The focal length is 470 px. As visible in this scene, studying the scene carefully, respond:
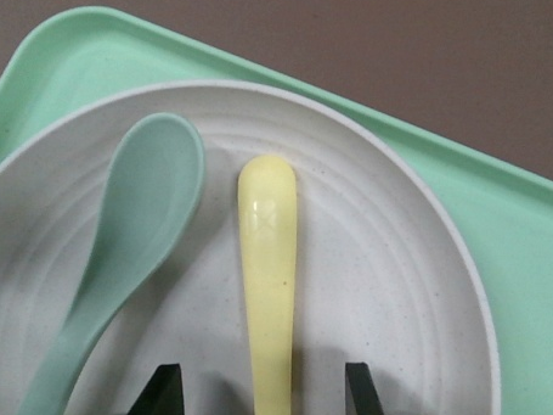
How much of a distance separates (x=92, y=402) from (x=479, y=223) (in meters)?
0.154

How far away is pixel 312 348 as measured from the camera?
165mm

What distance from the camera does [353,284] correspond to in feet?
0.547

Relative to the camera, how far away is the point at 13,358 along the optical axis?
165 mm

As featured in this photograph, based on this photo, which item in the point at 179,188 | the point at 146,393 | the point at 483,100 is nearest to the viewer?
the point at 146,393

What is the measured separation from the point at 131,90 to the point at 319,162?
0.068 meters

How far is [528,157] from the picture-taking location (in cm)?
17.6

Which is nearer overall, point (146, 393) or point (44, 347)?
point (146, 393)

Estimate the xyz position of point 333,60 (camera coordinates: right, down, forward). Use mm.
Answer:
(24, -61, 195)

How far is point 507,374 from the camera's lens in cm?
15.9

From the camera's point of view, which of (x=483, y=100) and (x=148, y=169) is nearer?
(x=148, y=169)

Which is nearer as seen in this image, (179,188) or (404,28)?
(179,188)

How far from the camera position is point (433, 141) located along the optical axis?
171mm

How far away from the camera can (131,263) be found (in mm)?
159

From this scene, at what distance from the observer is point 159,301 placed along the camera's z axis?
0.172 m

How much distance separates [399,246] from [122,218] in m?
0.095

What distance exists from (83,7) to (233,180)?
100mm

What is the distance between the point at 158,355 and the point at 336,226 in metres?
0.079

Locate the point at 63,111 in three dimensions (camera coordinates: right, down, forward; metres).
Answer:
(-0.089, -0.040, 0.201)

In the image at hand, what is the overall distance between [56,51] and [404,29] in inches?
5.78

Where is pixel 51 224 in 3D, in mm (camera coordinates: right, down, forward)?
(-80, 6, 171)

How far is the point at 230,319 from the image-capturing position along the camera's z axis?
169 millimetres

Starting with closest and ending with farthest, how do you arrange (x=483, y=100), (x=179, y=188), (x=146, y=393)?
(x=146, y=393) < (x=179, y=188) < (x=483, y=100)
